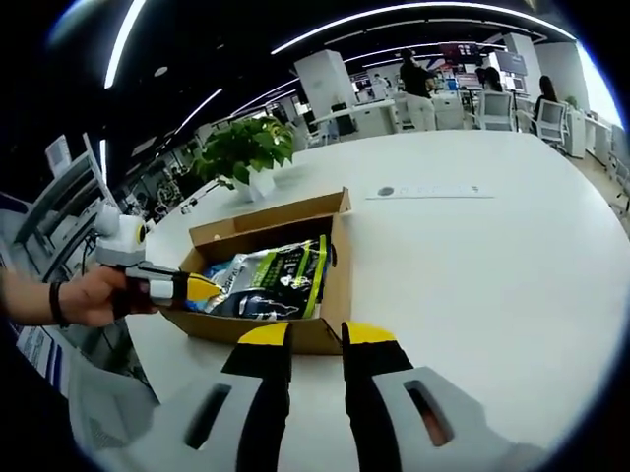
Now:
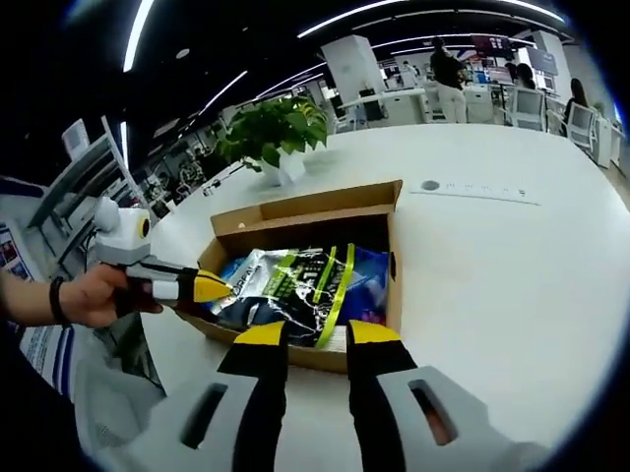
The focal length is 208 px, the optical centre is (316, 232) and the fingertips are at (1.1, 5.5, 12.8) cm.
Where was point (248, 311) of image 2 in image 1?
[238, 304]
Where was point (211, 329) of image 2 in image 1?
[199, 326]
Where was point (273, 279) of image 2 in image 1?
[257, 274]
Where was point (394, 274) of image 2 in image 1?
[337, 263]
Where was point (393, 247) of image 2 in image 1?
[335, 243]
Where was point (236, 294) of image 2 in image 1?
[225, 293]
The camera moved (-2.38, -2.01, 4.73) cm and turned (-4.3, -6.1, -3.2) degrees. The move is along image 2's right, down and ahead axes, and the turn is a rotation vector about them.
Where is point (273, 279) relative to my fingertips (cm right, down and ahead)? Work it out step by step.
In image 1: (257, 274)
Lens distortion: small
Without the rotation = (257, 274) rotated by (4.3, 6.1, 3.2) degrees = (279, 255)
Disparity in y = 255 − 279 = -24 px
Pixels from centre = 255 − 232 = 23 px
Depth = (focal length × move down − pixels from centre × move ahead) / disparity = (208 × (-2.01) − 23 × 4.73) / (-24) = (-418.08 − 108.79) / (-24) = -526.87 / (-24) = 22.0 cm
Right of the camera ≈ -4.7 cm
Down from the camera ≈ 5.2 cm
From the fingertips = (right, down, depth) − fingertips = (-4.7, 5.2, 22.0) − (1.1, 5.5, 12.8) = (-5.8, -0.3, 9.2) cm
Between the fingers? no
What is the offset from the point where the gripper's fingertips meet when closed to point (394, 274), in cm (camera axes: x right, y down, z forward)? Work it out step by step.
In image 1: (337, 263)
Lens distortion: too large to triangulate
Depth by eye ≈ 17.3 cm
Right of the camera ≈ 7.0 cm
Down from the camera ≈ 3.8 cm
From the fingertips = (right, down, depth) − fingertips = (7.0, 3.8, 17.3) − (1.1, 5.5, 12.8) = (5.9, -1.7, 4.5) cm
Between the fingers? no
